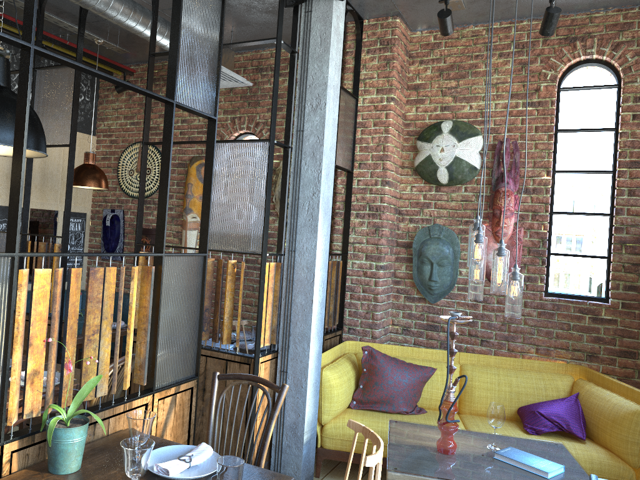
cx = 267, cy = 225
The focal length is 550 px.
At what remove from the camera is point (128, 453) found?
1538 mm

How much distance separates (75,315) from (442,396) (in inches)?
71.6

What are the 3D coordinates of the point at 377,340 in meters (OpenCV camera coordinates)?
(0.85, 0.89, 4.28)

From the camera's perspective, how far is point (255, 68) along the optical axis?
532 centimetres

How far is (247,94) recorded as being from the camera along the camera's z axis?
5.36 meters

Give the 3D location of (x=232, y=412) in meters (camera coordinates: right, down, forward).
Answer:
(-0.20, 1.09, 3.22)

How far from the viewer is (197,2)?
252 centimetres

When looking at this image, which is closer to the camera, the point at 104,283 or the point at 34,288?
the point at 34,288

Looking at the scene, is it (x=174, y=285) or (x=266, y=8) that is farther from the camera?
(x=266, y=8)

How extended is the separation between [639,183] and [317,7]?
253 centimetres

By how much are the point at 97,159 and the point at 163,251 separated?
167 inches

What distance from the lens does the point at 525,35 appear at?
13.8ft

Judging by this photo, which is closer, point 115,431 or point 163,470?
point 163,470

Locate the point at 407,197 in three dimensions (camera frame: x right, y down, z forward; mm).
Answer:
(1156, -232, 4565)

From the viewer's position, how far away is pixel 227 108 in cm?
545

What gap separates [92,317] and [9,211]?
1.72ft

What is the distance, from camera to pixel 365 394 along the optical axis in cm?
377

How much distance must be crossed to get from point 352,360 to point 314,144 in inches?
65.4

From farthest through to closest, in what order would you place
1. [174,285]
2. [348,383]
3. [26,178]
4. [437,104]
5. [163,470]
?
[437,104] → [26,178] → [348,383] → [174,285] → [163,470]

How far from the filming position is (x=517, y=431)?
3.53 m

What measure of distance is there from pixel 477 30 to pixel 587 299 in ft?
7.28

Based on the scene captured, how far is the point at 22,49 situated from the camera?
5.79 feet

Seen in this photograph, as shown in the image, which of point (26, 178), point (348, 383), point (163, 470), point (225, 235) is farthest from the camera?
point (26, 178)
